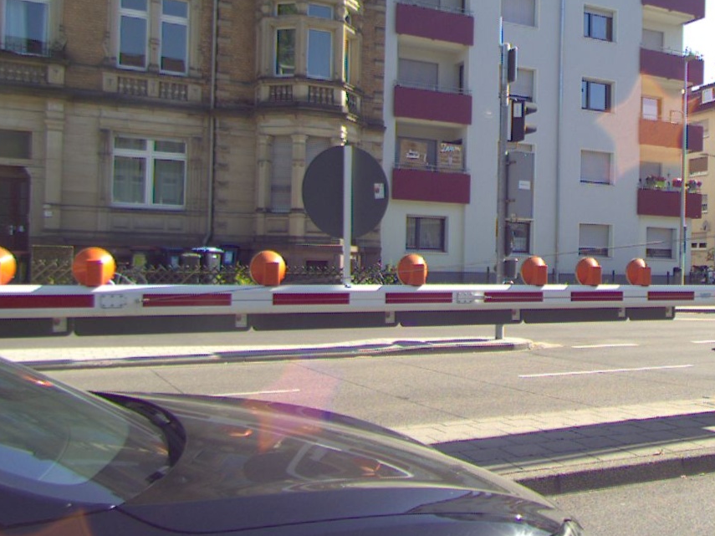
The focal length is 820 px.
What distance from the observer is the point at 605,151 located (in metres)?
31.6

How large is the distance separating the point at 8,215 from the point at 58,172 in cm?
172

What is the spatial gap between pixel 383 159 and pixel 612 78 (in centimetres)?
1036

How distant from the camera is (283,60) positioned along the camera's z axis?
1061 inches

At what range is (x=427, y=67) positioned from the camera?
30.4 metres

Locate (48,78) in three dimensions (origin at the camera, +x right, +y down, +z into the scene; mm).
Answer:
(-8412, -5123, 24798)

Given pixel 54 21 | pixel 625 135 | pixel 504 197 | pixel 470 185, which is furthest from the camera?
pixel 625 135

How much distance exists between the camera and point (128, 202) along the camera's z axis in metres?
26.1

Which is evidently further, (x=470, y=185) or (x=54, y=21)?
(x=470, y=185)

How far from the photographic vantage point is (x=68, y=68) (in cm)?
2534

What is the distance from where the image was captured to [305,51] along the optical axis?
27.2m

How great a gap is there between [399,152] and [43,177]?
10.8 m

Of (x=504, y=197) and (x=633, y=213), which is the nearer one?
(x=504, y=197)

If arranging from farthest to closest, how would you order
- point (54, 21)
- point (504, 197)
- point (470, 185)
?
point (470, 185)
point (54, 21)
point (504, 197)

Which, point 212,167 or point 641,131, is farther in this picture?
point 641,131

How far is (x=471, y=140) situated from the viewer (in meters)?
29.4

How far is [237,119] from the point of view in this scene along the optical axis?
87.3ft

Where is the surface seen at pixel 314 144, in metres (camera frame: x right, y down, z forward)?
(-1.23, -3.68, 25.90)

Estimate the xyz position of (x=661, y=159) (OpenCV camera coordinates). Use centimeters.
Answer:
(1305, -452, 3377)

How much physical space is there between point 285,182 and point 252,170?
4.60 feet

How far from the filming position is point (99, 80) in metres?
25.6

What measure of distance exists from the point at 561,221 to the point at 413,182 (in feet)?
20.8

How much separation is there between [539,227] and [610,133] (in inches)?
192
